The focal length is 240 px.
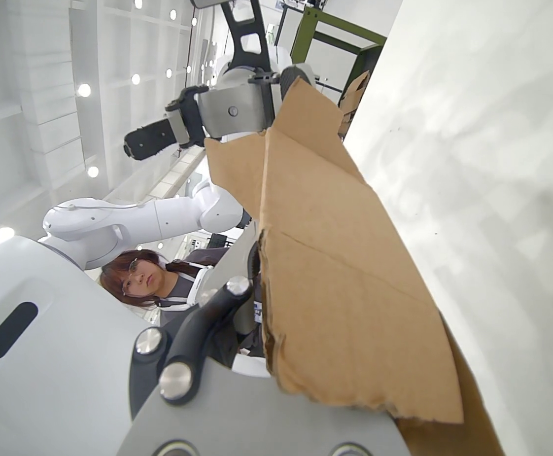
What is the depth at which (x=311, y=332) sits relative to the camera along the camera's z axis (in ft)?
0.201

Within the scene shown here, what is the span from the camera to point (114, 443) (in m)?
0.267

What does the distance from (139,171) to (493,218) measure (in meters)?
6.667

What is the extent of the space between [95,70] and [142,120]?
1.583 m

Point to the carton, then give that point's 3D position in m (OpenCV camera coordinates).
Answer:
(336, 289), at (0.017, 0.018, 0.070)

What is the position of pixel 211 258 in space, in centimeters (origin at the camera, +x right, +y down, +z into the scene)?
(-28.8, 13.0, 102.3)

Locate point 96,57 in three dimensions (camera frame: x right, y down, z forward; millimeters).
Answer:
(-3134, -2952, 3701)

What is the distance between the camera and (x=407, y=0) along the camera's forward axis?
1.335 feet

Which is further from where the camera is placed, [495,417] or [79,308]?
[79,308]

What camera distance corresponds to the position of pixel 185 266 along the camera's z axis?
96.3cm

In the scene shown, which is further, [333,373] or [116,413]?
[116,413]

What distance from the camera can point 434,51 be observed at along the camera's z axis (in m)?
0.315

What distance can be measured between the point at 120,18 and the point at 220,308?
6137 millimetres

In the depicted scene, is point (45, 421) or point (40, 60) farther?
point (40, 60)

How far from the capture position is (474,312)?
7.98 inches

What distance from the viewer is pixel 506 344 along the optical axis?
17.1 centimetres

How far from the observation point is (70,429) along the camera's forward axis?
246 mm

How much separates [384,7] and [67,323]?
271.1 centimetres
